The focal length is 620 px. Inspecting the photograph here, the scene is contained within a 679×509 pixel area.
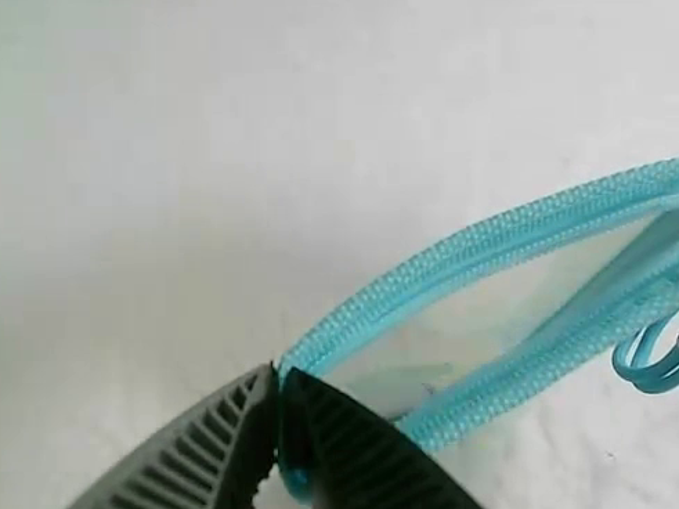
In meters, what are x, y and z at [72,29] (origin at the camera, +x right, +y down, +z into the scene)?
(-0.172, -0.145, 0.396)

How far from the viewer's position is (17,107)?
37.5 cm

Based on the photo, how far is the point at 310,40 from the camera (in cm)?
39.6

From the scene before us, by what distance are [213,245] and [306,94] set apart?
112 millimetres

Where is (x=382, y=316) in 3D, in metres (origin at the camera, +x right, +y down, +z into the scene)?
(0.010, 0.014, 0.144)

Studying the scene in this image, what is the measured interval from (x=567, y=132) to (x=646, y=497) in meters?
0.201

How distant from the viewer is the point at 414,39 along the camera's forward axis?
0.398m

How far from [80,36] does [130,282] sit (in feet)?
0.568

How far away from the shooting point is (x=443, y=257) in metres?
0.144

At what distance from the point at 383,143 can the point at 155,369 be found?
7.18 inches

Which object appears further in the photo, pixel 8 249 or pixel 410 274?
pixel 8 249

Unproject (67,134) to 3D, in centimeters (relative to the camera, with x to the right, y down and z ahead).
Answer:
(-16.4, -7.2, 36.9)

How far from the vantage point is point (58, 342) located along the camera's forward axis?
325 millimetres

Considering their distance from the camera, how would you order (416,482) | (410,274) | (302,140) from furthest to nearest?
(302,140) → (410,274) → (416,482)

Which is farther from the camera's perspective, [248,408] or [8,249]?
[8,249]

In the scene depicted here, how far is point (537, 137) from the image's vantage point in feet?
1.231

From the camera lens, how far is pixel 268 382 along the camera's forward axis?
12.7 centimetres

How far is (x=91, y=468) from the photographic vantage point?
304mm

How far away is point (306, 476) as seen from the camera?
117mm

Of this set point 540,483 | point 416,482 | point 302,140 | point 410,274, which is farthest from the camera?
point 302,140

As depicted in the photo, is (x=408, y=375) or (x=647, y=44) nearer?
(x=408, y=375)

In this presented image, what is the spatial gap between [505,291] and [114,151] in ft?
0.783

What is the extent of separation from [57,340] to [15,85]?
16.9 cm
